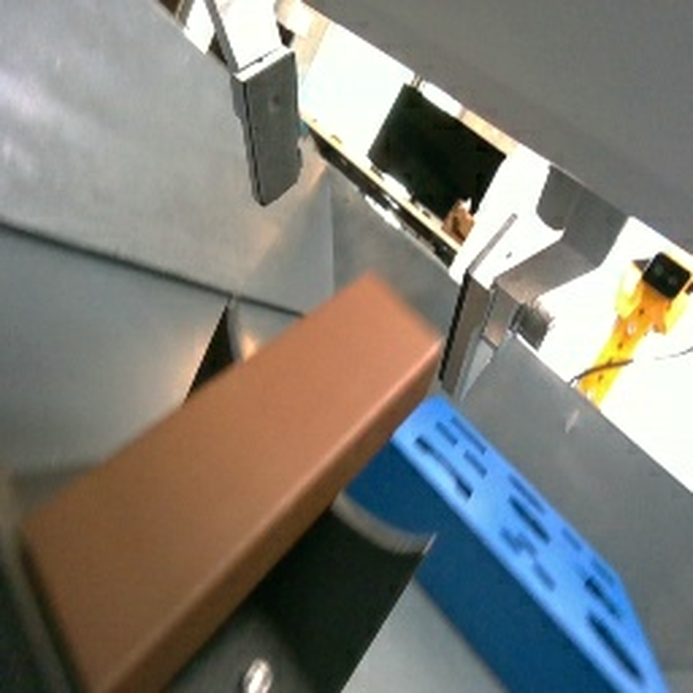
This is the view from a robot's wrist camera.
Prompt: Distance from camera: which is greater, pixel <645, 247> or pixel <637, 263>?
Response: pixel <645, 247>

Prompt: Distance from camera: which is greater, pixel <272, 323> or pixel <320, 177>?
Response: pixel <320, 177>

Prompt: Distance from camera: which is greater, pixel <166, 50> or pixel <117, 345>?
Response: pixel <166, 50>

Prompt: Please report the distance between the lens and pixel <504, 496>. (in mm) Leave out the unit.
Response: 369

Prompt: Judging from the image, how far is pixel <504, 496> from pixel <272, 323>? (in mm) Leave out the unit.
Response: 274

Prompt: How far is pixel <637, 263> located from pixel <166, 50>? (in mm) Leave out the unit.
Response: 598

